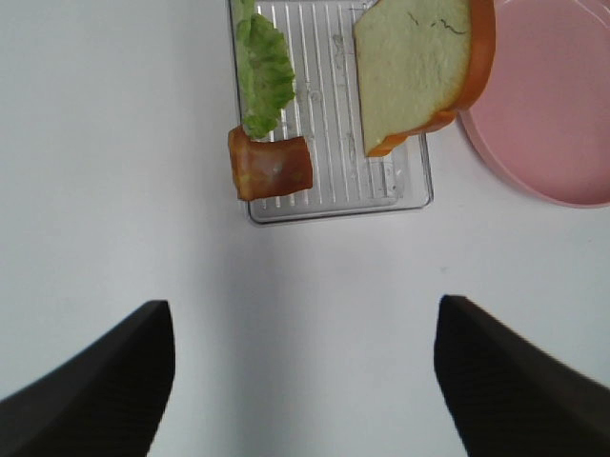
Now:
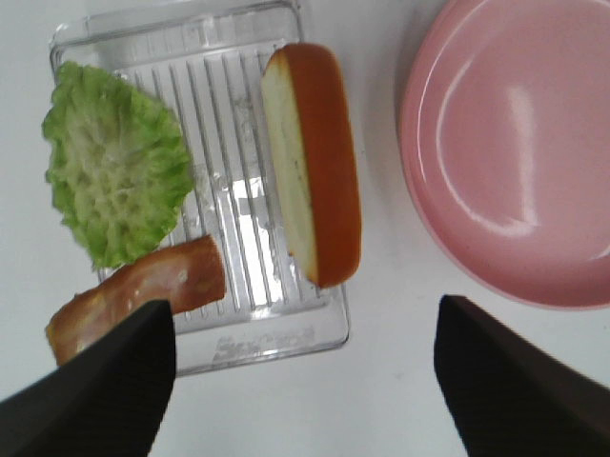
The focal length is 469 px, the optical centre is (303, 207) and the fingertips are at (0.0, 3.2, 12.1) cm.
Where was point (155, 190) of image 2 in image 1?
[266, 93]
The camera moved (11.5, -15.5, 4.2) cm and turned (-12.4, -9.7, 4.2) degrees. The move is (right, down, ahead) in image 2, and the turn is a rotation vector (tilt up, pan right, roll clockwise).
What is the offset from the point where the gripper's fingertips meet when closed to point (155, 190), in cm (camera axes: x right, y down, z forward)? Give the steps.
In image 1: (266, 93)
Lens distortion: small
Without the rotation = (266, 93) rotated by (12.4, 9.7, -4.2) degrees = (333, -22)
Parallax in y = -22 − 190 = -212 px
Pixels from centre = -22 − 207 = -229 px
Depth = (focal length × move down − pixels from centre × move ahead) ÷ parallax = (469 × (-15.5) − (-229) × 4.2) ÷ (-212) = (-7269.5 − (-961.8)) ÷ (-212) = -6307.7 ÷ (-212) = 29.8 cm
Right of the camera = (x − centre x) × depth ÷ focal length = (155 − 303) × 29.8 ÷ 469 = -9.4 cm
Down from the camera = (y − centre y) × depth ÷ focal length = (190 − 207) × 29.8 ÷ 469 = -1.1 cm
From the fingertips = (right, down, depth) − fingertips = (-9.4, -1.1, 29.8) − (0.0, 3.2, 12.1) = (-9.4, -4.3, 17.7) cm
If I closed now, would that point be between the fingertips? no
